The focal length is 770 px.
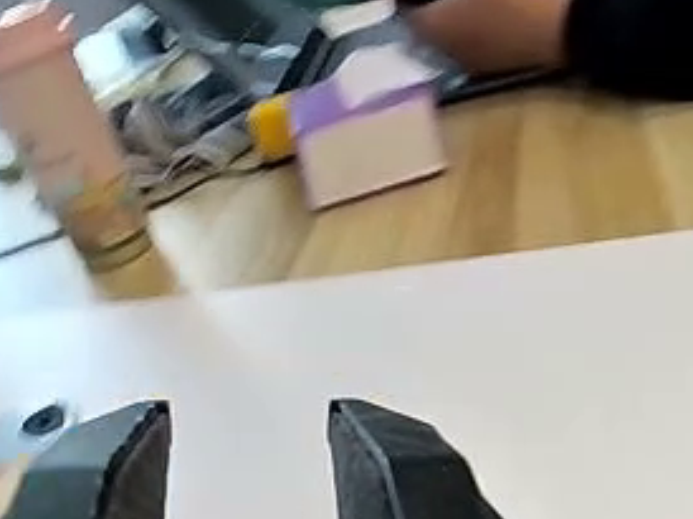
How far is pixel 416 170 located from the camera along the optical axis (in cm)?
55.4

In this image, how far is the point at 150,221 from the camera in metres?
0.633

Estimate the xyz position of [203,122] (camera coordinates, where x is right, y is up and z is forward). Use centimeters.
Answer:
(-13.9, 13.0, 76.5)

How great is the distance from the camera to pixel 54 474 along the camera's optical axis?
6.8 cm

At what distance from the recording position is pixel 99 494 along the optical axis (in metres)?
0.066

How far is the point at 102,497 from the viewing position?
0.065m

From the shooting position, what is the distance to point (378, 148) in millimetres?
547

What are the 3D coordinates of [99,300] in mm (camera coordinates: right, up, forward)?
(-172, -26, 525)

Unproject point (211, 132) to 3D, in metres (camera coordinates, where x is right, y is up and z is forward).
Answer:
(-0.128, 0.117, 0.740)

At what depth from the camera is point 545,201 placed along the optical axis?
496mm

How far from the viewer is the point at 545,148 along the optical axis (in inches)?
22.29

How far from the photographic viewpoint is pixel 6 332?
0.485 meters
